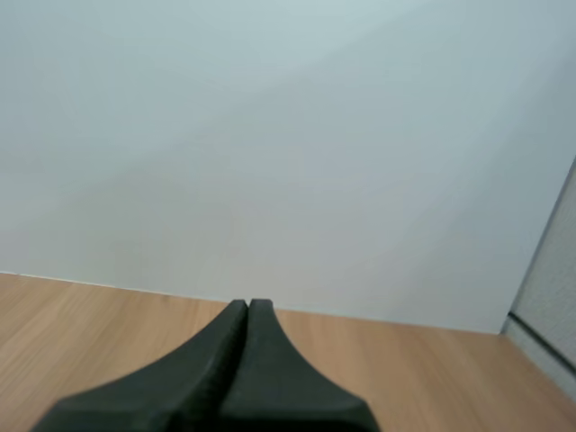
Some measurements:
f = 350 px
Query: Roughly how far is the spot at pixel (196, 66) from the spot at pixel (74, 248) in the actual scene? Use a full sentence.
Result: A string stretched from the spot at pixel (196, 66) to the spot at pixel (74, 248) would measure 304 mm.
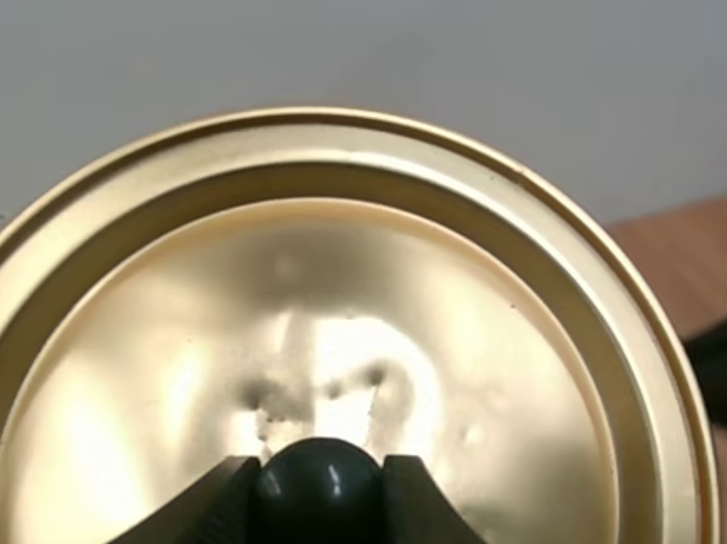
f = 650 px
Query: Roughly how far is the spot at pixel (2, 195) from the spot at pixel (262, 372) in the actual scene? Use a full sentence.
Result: A string stretched from the spot at pixel (2, 195) to the spot at pixel (262, 372) would measure 315 mm.
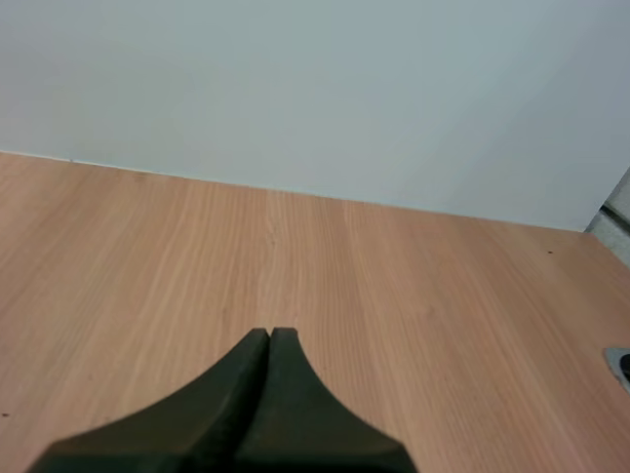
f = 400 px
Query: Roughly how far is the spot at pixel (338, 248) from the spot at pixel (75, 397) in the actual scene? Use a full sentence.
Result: A string stretched from the spot at pixel (338, 248) to the spot at pixel (75, 397) would measure 235 mm.
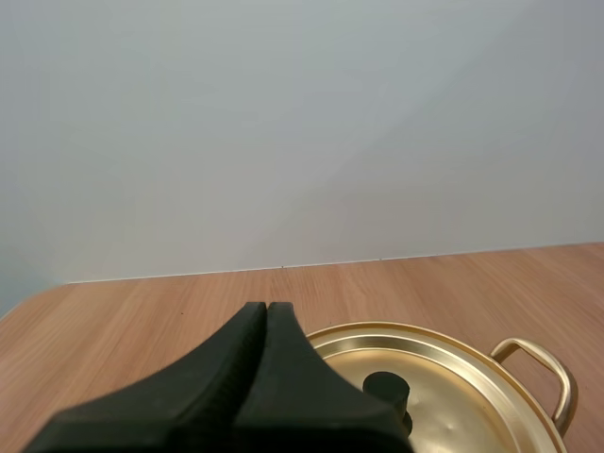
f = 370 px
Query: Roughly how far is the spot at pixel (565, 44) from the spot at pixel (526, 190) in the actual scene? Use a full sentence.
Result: A string stretched from the spot at pixel (565, 44) to the spot at pixel (526, 190) would measure 177 mm.
